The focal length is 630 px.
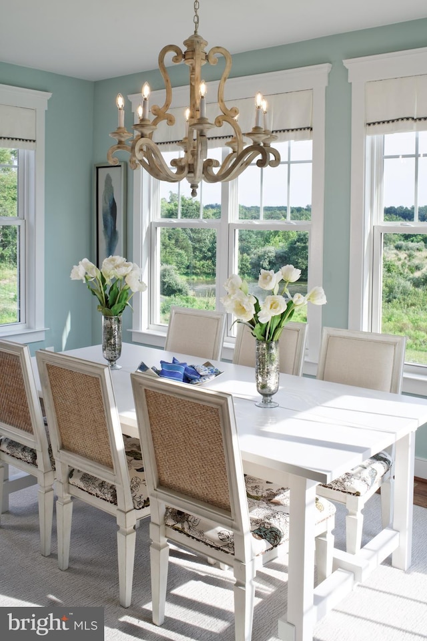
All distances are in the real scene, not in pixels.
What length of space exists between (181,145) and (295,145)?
1.80 m

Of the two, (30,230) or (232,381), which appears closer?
(232,381)

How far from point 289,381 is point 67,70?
335 cm

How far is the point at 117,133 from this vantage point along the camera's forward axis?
2707 mm

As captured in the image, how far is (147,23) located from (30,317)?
2.50 m

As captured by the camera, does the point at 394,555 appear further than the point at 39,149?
No

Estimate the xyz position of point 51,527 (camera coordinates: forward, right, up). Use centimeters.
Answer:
(289, -74, -94)

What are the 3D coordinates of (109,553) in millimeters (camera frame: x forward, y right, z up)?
(2957, -486, -1083)

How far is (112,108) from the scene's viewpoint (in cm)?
536

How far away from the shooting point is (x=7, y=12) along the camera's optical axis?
3.66 metres

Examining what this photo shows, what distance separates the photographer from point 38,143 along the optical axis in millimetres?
5062

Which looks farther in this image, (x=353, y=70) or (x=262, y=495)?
(x=353, y=70)

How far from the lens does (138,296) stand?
5301 mm

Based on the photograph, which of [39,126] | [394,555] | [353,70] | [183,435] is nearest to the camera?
[183,435]

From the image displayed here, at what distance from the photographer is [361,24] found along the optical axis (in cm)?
380

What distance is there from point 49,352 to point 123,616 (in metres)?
1.07

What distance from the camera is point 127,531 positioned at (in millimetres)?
2473

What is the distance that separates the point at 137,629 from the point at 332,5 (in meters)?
3.21

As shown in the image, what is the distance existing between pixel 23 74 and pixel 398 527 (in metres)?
4.21

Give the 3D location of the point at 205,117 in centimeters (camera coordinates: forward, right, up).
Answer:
(235, -3, 75)

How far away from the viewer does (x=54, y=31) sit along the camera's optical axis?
4.04 metres

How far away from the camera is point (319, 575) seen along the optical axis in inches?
103

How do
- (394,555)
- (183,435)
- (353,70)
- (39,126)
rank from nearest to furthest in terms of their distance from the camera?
(183,435) < (394,555) < (353,70) < (39,126)
